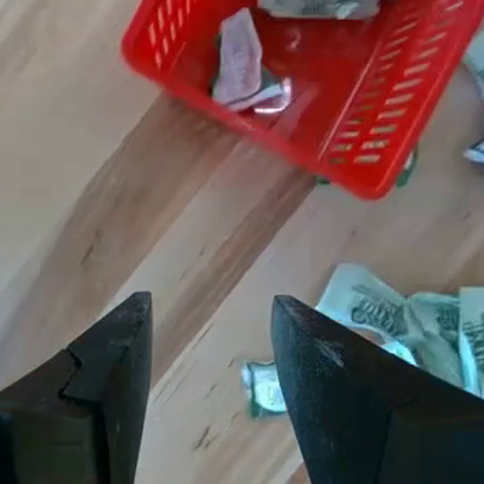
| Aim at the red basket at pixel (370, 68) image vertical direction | Up |
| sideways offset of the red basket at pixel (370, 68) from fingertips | Right by 3.3 in |
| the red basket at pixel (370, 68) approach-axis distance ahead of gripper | 5.5 in |
